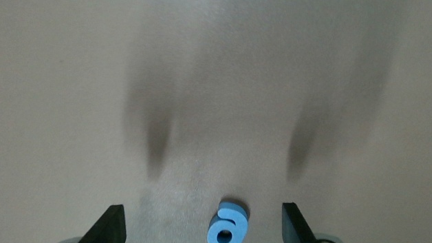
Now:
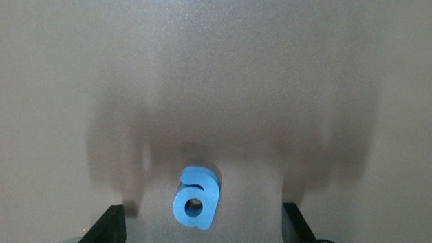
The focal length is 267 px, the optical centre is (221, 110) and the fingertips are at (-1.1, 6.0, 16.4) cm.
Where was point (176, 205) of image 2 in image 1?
[210, 233]
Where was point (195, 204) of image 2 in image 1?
[226, 233]
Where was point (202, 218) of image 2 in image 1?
out of view
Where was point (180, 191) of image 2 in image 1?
[215, 222]
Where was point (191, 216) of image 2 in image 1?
out of view
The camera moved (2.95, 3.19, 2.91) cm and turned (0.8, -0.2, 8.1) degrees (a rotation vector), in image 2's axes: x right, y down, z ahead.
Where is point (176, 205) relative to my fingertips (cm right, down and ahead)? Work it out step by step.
Same point in image 1: (210, 233)
Lens distortion: small
With the camera's turn undone = (210, 233) rotated by (-0.8, 0.2, -8.1) degrees = (229, 238)
Disparity in x = 229 − 176 = 53 px
Pixels from centre = 229 − 221 = 8 px
Depth = (focal length × move right − pixels from centre × move ahead) ÷ disparity = (267 × 2.95 − 8 × 2.91) ÷ 53 = (787.65 − 23.28) ÷ 53 = 764.37 ÷ 53 = 14.4 cm
Right of the camera = (x − centre x) × depth ÷ focal length = (176 − 221) × 14.4 ÷ 267 = -2.4 cm
Down from the camera = (y − centre y) × depth ÷ focal length = (205 − 110) × 14.4 ÷ 267 = 5.1 cm
Offset = (right, down, depth) − fingertips = (-2.4, 5.1, 14.4) − (-1.1, 6.0, 16.4) = (-1.3, -0.9, -2.0) cm
Is that point where the fingertips would close? maybe
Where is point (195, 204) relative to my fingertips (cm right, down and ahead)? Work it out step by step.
Same point in image 1: (226, 233)
Lens distortion: small
With the camera's turn undone = (226, 233) rotated by (-0.8, 0.2, -8.1) degrees = (245, 236)
Disparity in x = 245 − 195 = 50 px
Pixels from centre = 245 − 221 = 24 px
Depth = (focal length × move right − pixels from centre × move ahead) ÷ disparity = (267 × 2.95 − 24 × 2.91) ÷ 50 = (787.65 − 69.84) ÷ 50 = 717.81 ÷ 50 = 14.4 cm
Right of the camera = (x − centre x) × depth ÷ focal length = (195 − 221) × 14.4 ÷ 267 = -1.4 cm
Down from the camera = (y − centre y) × depth ÷ focal length = (204 − 110) × 14.4 ÷ 267 = 5.1 cm
Offset = (right, down, depth) − fingertips = (-1.4, 5.1, 14.4) − (-1.1, 6.0, 16.4) = (-0.3, -0.9, -2.0) cm
Is that point where the fingertips would close? maybe
